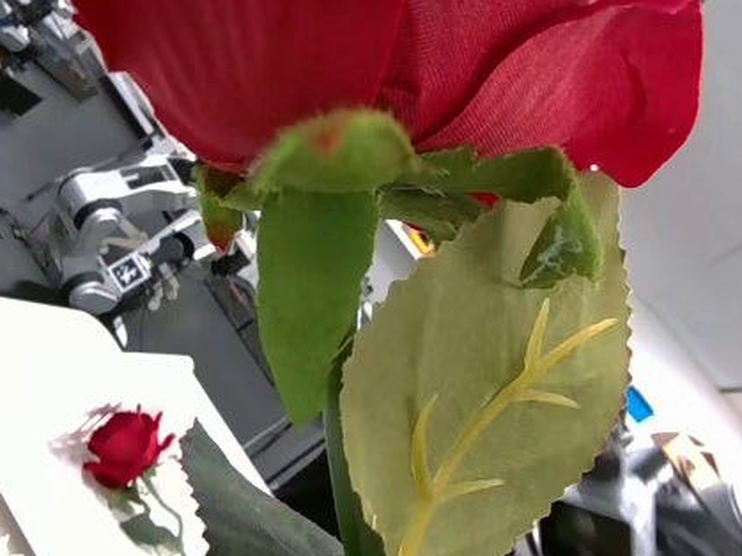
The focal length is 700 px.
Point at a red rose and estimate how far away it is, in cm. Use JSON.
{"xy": [123, 448], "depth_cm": 68.0}
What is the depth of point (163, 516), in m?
0.763
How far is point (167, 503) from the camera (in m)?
0.776
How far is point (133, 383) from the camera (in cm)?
69.4
